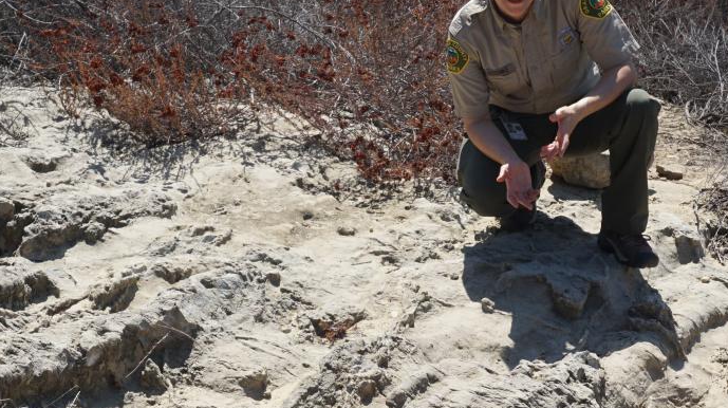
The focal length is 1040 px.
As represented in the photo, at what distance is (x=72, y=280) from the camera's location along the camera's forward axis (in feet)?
12.5

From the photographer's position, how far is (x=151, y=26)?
6242 millimetres

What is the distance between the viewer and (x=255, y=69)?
5721 millimetres

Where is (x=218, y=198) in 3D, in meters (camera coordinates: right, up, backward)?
(-0.66, 0.03, -4.67)

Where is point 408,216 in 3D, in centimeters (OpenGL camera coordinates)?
(20, -6, -474)

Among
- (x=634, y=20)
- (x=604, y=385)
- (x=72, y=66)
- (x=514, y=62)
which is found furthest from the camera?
(x=634, y=20)

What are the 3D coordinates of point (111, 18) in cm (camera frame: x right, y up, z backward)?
(-155, 114, -638)

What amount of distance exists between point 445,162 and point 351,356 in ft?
6.29

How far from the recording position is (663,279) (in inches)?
166

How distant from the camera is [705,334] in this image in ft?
13.0

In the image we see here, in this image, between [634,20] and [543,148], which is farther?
[634,20]

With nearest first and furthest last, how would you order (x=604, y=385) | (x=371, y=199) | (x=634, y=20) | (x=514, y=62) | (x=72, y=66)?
(x=604, y=385) < (x=514, y=62) < (x=371, y=199) < (x=72, y=66) < (x=634, y=20)

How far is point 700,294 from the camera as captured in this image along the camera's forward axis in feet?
13.5

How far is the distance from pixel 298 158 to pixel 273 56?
0.89 m

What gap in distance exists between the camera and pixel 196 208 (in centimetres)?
457

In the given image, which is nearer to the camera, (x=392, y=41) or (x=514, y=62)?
(x=514, y=62)

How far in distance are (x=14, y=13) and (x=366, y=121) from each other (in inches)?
101

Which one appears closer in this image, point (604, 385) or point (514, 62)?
point (604, 385)

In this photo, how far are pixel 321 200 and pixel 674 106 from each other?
2.64 metres

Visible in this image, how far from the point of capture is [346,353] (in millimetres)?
3380

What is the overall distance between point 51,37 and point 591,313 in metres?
3.69

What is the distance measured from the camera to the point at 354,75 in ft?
18.8

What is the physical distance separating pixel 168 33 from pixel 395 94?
5.11 ft
